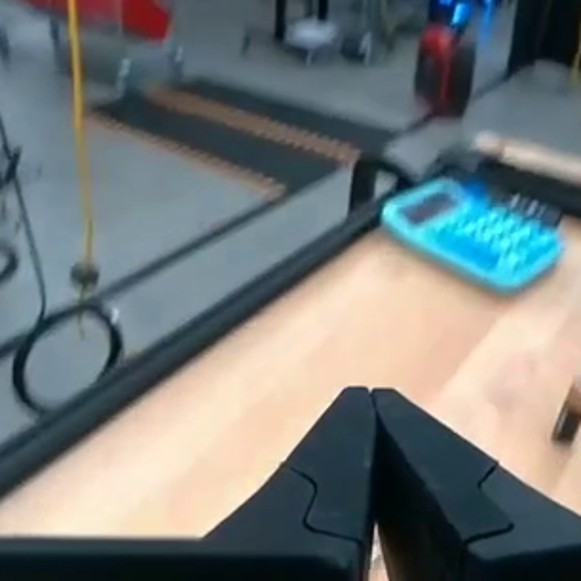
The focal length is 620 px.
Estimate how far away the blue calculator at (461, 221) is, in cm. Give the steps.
True size: about 16.5 cm
Edges: (401, 193), (552, 264)
Size in pixels = sqrt((552 - 401)^2 + (264 - 193)^2) = 167 px
Depth = focal length * true size / size in pixels = 620 * 16.5 / 167 = 61.3 cm
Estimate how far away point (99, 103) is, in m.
3.358
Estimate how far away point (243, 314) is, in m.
0.486
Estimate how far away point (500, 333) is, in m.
0.498
